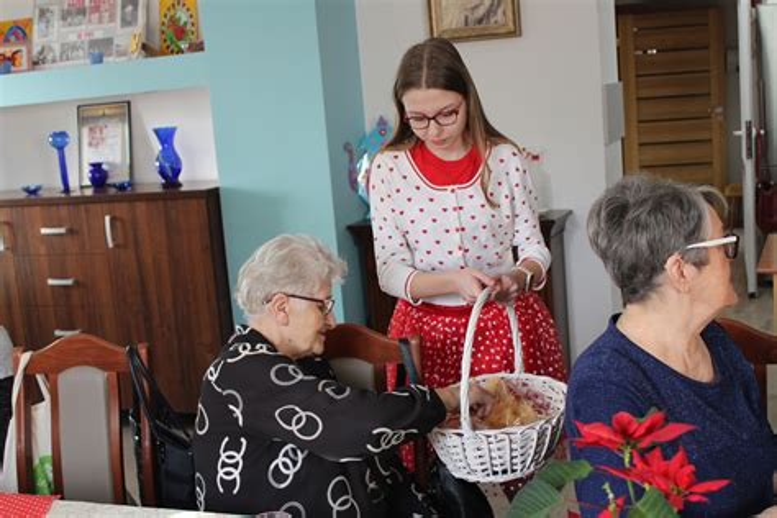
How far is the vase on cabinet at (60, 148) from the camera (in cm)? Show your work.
Edge pixels: (62, 130), (63, 193)
True span ≈ 27.3 cm
Span in pixels = √((63 − 62)² + (193 − 130)²) = 63 px
Focal length ≈ 1010 px
Depth = focal length × true span / span in pixels = 1010 × 27.3 / 63 = 437.7 cm
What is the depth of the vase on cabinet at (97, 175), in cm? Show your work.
Edge pixels: (98, 161), (98, 189)
True span ≈ 11.8 cm
Span in pixels = 189 − 161 = 28 px
Depth = focal length × true span / span in pixels = 1010 × 11.8 / 28 = 425.6 cm
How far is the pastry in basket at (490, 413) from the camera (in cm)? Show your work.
Edge pixels: (447, 416), (545, 416)
True span ≈ 19.1 cm
Span in pixels = 545 − 447 = 98 px
Depth = focal length × true span / span in pixels = 1010 × 19.1 / 98 = 196.8 cm
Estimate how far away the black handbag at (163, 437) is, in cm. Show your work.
Edge pixels: (130, 345), (195, 509)
True span ≈ 36.3 cm
Span in pixels = √((195 − 130)² + (509 − 345)²) = 176 px
Depth = focal length × true span / span in pixels = 1010 × 36.3 / 176 = 208.3 cm
